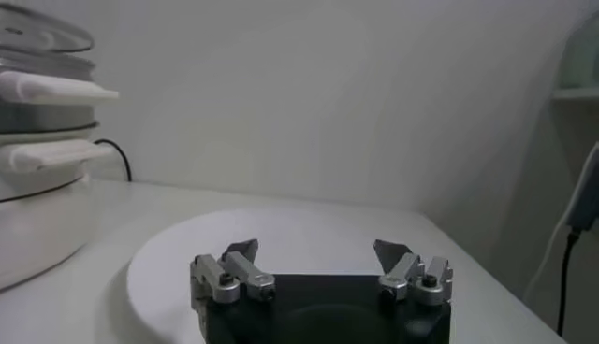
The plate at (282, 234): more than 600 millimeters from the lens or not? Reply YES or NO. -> NO.
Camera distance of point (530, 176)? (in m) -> About 0.65 meters.
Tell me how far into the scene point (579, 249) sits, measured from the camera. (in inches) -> Looks like 23 inches.
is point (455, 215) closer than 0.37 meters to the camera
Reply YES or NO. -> NO.
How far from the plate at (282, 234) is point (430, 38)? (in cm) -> 46 centimeters
